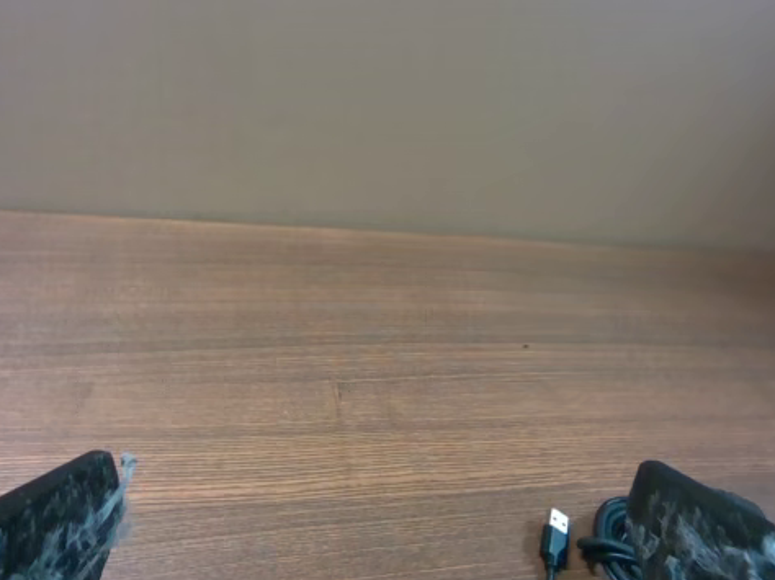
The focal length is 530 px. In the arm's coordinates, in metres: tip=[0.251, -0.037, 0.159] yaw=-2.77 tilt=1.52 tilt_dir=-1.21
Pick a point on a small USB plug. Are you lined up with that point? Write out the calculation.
Small USB plug: at (556, 530)
Going straight down, the gripper lands: below the picture
Error right in the picture ≈ 0.119 m
Error up in the picture ≈ 0.124 m
Picture right, in the arm's axes = (cos(yaw), sin(yaw)) = (cos(-2.77), sin(-2.77)) = (-0.932, -0.363)
Picture up, in the arm's axes = (-sin(yaw), cos(yaw)) = (0.363, -0.932)
Move = error right * picture right + error up * picture up = 0.119 * (-0.932, -0.363) + 0.124 * (0.363, -0.932) = (-0.066, -0.159) m
Goal = tip + move = (0.251, -0.037) + (-0.066, -0.159) = (0.185, -0.196) m
Distance to move = sqrt((-0.066)^2 + (-0.159)^2) = 0.172 m
Lined up (within 0.02 m)? 0.172 >= 0.02, so no
